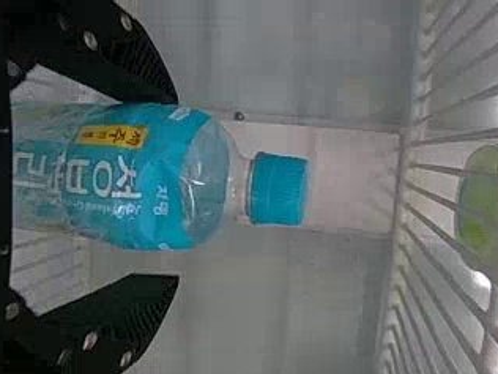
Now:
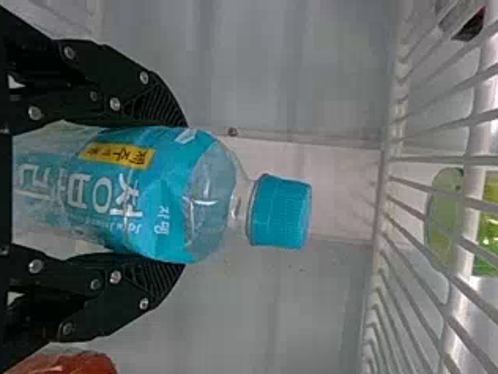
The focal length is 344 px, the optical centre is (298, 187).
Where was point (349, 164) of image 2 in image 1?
[365, 150]
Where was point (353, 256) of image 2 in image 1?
[370, 250]
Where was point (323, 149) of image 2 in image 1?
[337, 132]
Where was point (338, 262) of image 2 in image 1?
[353, 257]
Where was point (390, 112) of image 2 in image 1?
[412, 92]
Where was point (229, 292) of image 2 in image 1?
[236, 288]
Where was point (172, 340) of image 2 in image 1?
[177, 338]
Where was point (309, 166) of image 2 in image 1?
[321, 151]
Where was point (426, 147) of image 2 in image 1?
[451, 130]
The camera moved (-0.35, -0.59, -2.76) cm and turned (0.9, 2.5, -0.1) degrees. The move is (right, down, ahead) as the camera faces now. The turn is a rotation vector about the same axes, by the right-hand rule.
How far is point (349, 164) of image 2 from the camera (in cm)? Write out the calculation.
Match in image 1: (365, 150)
Lens distortion: small
Corrected for the turn = (365, 150) rotated by (-0.9, -2.5, 0.1) degrees = (350, 156)
Disparity in y = 156 - 164 = -8 px, too small to triangulate
Depth ≈ 31.8 cm
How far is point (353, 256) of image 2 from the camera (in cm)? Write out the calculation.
Match in image 1: (370, 250)
Lens distortion: small
Corrected for the turn = (370, 250) rotated by (-0.9, -2.5, 0.1) degrees = (355, 255)
Disparity in x = 355 - 353 = 2 px, too small to triangulate
Depth ≈ 34.1 cm
